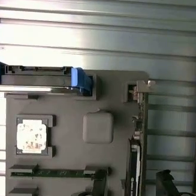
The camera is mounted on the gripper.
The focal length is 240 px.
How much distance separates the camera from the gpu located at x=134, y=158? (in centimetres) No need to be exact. ~29 cm
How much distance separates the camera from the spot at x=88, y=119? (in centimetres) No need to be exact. ~23 cm
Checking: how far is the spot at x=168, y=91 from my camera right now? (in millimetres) ~363 mm
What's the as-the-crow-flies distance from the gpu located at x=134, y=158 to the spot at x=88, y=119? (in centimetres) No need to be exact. ~10 cm
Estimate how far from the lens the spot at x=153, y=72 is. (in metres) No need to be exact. ~0.37 m
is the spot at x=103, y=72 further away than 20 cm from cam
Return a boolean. true
